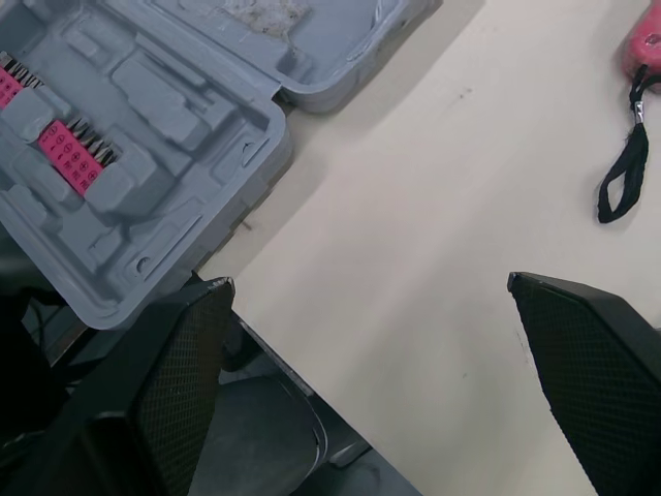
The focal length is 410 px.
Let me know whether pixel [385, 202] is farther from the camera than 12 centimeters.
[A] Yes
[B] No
A
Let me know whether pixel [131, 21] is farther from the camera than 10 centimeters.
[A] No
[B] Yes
B
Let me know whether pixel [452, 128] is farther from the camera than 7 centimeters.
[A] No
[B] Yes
B
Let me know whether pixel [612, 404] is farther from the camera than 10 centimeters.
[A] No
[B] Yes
A
